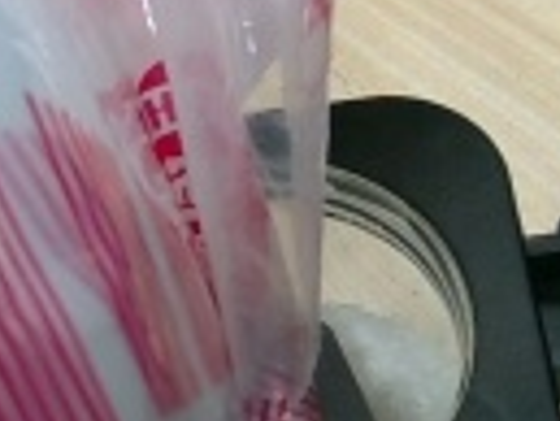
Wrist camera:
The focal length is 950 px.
**Which sits closer to the camera, the surface at <418, 15> or the surface at <501, 219>, in this frame?**
The nearer one is the surface at <501, 219>.

**Which sits closer to the camera, the surface at <336, 75> or the surface at <484, 301>, in this frame?**
The nearer one is the surface at <484, 301>.

**Which sits closer to the camera, the surface at <414, 371> or the surface at <488, 80>, in this frame?**
The nearer one is the surface at <414, 371>.

**I want to know how far the surface at <345, 197> is from the camera. In centimetres, please.**
Somewhere near 14.3 cm.

**Can you measure the surface at <418, 15> to the surface at <336, 75>? In centimetres, please.**
I get 3.0 cm.

